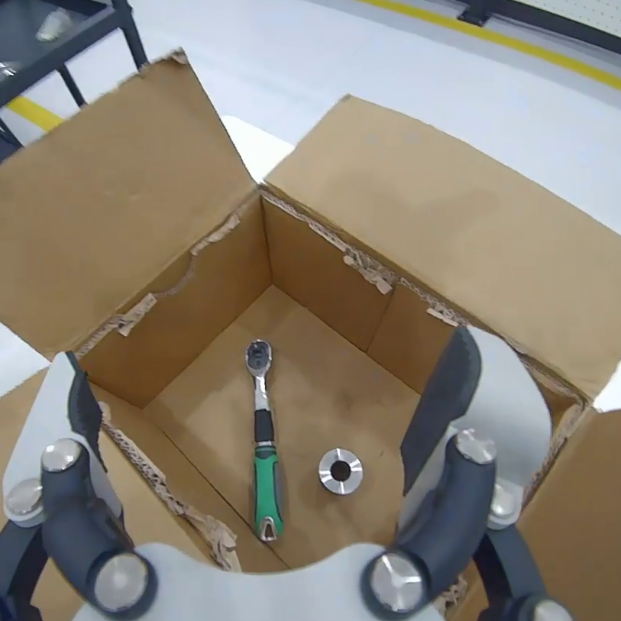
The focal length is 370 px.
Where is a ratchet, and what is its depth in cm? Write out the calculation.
Location: (266, 439)
Edge pixels: (260, 340), (268, 542)
Apparent size = √((268 - 260)² + (542 - 340)²) = 202 px
True size ≈ 19.1 cm
Distance from the camera = focal length · true size / apparent size = 370 · 19.1 / 202 = 35.0 cm
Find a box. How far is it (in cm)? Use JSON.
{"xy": [324, 288], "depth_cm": 38.1}
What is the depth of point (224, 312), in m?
0.421
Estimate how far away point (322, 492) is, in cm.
36.5
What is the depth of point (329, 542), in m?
0.347
